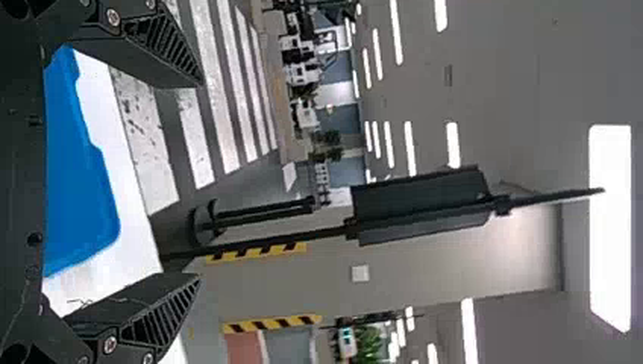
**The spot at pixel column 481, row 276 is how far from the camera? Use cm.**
250.0 cm

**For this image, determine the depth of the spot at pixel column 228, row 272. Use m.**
2.539 m

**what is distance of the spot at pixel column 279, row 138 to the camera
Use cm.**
706.5 cm

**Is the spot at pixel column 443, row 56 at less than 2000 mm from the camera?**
no

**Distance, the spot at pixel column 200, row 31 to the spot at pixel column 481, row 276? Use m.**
3.307 m

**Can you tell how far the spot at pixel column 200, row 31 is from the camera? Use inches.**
124.2 in

